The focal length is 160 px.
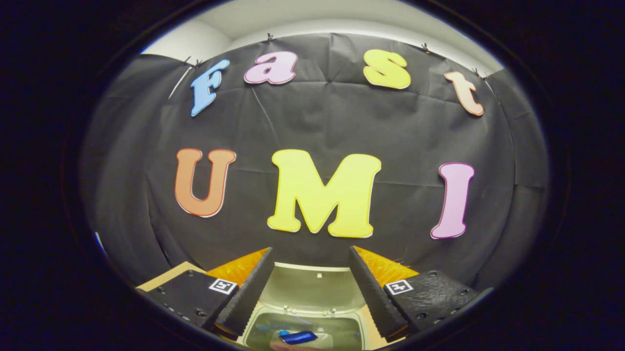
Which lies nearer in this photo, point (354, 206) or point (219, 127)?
point (354, 206)

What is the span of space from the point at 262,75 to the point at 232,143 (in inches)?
13.58

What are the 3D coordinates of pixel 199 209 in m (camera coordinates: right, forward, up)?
(-0.448, 0.482, -0.127)

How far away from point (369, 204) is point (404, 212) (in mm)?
121

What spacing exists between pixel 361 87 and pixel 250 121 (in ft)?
1.366

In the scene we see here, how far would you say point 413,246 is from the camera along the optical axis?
40.5 cm

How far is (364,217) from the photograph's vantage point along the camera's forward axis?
1.482 ft

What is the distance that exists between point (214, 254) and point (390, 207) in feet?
2.311

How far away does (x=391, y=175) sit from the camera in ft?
1.432

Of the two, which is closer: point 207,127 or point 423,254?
point 423,254

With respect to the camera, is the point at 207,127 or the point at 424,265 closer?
the point at 424,265

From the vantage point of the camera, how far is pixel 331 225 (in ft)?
1.530

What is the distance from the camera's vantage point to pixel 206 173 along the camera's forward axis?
0.492 meters

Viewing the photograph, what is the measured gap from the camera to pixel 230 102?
0.489 metres

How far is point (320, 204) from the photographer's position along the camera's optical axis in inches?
18.47

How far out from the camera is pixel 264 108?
0.487 metres

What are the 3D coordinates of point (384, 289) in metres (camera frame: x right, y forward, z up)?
(0.043, 0.067, -0.077)
